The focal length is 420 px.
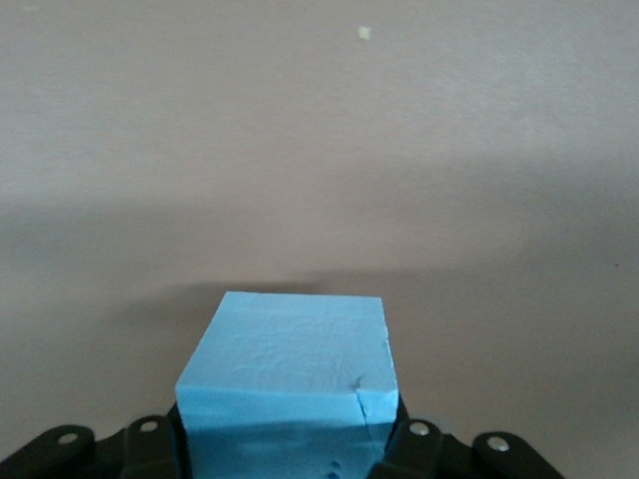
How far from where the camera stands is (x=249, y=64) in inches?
7.33

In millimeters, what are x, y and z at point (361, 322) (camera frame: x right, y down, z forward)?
(14, 29, 143)

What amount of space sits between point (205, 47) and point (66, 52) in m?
0.06

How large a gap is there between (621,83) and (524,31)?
5.6 cm

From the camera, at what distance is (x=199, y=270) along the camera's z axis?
7.92 inches

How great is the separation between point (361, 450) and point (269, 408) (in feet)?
0.10

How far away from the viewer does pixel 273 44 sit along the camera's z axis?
7.31 inches

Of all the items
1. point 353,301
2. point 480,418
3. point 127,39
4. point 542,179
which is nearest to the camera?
point 353,301

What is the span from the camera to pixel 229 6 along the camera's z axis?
181mm

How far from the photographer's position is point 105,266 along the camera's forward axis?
0.649 ft

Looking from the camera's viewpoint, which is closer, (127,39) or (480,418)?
(127,39)

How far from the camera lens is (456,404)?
0.23 meters

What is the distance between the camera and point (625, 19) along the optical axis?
197mm

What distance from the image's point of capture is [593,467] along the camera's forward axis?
24.3cm

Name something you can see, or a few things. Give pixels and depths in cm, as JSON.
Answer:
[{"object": "blue block", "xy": [288, 377], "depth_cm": 11.6}]

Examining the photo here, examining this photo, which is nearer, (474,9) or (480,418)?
(474,9)

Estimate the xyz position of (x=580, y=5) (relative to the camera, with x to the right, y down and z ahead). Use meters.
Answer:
(0.122, -0.109, 0.194)

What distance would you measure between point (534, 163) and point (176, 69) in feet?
0.57
